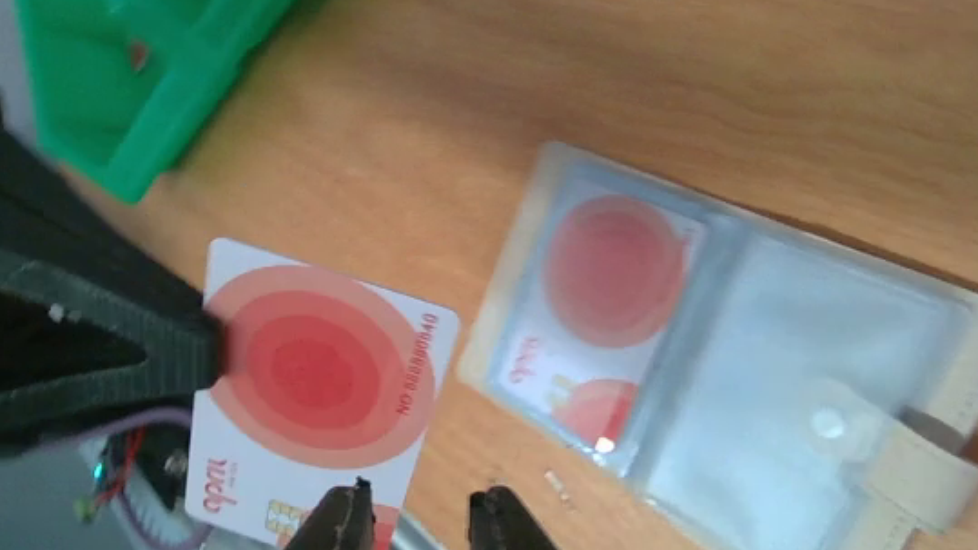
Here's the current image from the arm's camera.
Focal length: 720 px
Which way should the card holder at (802, 400) slide to reach the nearer side edge of the photo, right or left?
Options: left | right
right
In the camera image, if the gripper moves a little to the right, is it moving away from or toward the red disc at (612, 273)?
Options: away from | toward
toward
In the camera's view, shifting the gripper which way, right or left, would narrow the sideways gap to the red disc?
Options: left | right
right
